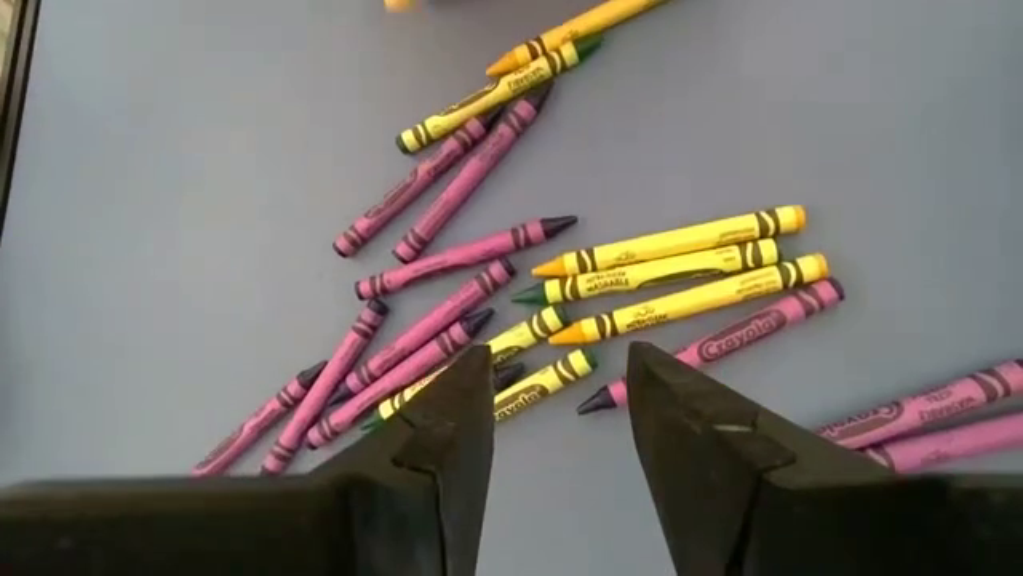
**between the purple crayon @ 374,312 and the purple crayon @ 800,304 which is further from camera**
The purple crayon @ 374,312

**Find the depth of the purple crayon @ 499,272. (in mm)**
193 mm

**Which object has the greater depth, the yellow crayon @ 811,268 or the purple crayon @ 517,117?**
The purple crayon

